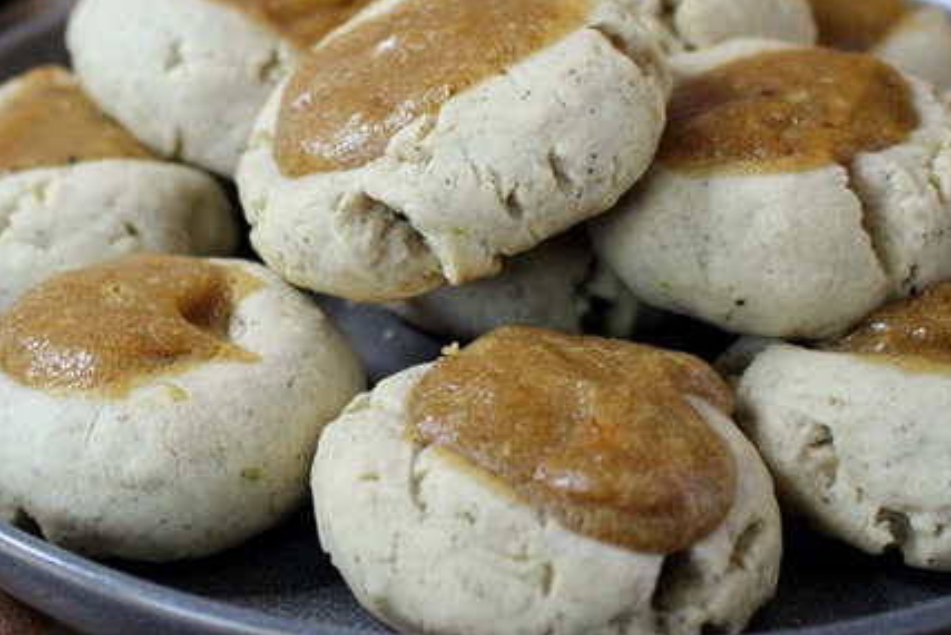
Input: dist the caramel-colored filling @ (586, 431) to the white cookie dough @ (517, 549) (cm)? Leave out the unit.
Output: 1.6
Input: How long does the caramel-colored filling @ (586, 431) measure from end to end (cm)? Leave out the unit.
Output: 3.7
